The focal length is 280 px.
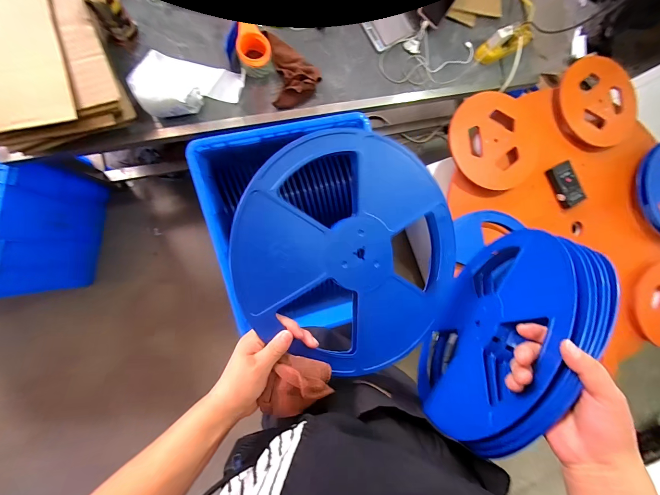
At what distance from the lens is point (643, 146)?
34.77 inches

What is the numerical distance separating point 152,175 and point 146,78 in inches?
18.16

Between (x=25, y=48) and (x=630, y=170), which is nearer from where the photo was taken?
(x=25, y=48)

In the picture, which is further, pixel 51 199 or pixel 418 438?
pixel 51 199

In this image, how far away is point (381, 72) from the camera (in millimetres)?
840

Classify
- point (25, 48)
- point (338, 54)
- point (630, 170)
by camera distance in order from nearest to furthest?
point (25, 48)
point (338, 54)
point (630, 170)

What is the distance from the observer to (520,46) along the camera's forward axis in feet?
2.756

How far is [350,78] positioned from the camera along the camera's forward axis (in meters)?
0.839

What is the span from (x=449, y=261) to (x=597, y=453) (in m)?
0.251

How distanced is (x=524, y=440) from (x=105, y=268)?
1568 millimetres

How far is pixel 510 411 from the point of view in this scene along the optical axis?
310mm

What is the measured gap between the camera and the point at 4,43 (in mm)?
581

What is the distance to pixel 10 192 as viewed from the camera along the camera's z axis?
72.7 centimetres

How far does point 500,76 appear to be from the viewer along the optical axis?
90.0 cm

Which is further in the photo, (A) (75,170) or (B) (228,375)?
(A) (75,170)

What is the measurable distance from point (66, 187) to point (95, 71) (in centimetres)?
49.6

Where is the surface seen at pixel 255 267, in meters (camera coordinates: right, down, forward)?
(-0.088, 0.024, 0.339)

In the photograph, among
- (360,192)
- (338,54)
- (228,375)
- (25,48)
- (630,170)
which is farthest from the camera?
(630,170)

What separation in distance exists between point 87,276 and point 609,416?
1441 millimetres

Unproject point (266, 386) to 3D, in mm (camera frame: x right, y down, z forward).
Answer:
(-76, 166, 340)

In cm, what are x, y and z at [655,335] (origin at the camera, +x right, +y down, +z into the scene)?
(101.0, 27.3, 88.3)

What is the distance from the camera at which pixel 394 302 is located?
0.404 m

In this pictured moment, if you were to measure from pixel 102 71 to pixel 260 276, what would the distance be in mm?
648
